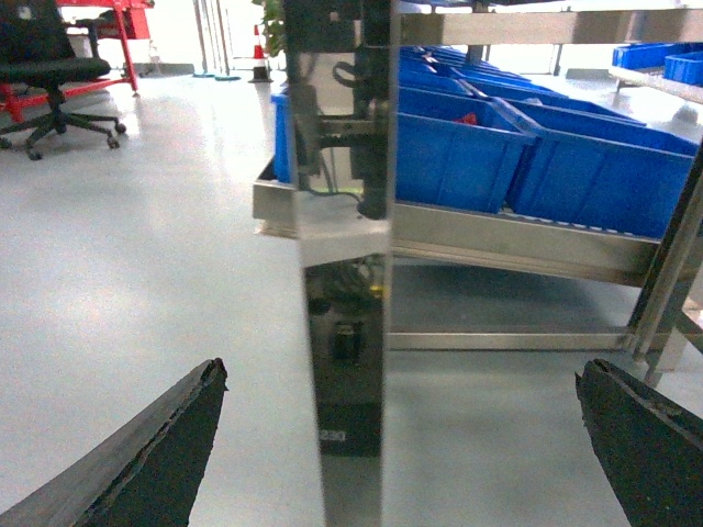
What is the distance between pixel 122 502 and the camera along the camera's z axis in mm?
64

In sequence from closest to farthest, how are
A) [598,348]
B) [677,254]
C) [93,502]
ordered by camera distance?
[93,502]
[677,254]
[598,348]

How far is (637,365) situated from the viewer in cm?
92.6

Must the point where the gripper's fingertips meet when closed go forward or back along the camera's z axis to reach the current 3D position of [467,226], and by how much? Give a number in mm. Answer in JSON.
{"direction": "forward", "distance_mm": 733}

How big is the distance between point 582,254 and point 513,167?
223 mm

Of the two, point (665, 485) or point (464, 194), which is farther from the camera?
point (464, 194)

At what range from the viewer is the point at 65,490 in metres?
0.063

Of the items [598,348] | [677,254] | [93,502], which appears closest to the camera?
[93,502]

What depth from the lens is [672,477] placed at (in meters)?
0.075

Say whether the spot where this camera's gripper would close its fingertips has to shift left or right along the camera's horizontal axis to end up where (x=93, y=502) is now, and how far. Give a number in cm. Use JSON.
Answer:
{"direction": "left", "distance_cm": 4.6}

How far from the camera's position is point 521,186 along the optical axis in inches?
33.71

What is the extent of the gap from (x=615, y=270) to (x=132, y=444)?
0.977 m

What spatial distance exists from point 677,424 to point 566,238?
842 mm

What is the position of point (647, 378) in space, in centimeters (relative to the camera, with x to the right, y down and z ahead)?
(57.8, 21.2, 87.7)

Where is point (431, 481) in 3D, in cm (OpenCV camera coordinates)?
(11.6, 33.7, 70.7)

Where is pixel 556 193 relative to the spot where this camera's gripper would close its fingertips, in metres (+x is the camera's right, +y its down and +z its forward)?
(0.376, -0.178, 0.755)

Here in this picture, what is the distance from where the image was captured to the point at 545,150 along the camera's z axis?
0.806 meters

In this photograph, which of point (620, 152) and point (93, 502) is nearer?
point (93, 502)

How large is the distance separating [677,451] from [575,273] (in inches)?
35.26

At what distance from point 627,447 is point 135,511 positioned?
8.8 centimetres

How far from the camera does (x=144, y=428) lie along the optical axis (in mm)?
75

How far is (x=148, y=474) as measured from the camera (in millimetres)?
70

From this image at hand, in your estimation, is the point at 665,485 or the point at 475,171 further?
the point at 475,171

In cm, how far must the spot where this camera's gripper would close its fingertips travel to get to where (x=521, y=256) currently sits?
82.8

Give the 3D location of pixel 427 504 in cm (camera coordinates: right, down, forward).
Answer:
(10.6, 35.7, 67.4)

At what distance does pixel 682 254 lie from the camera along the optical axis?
0.772 m

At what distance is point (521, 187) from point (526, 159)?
0.052 m
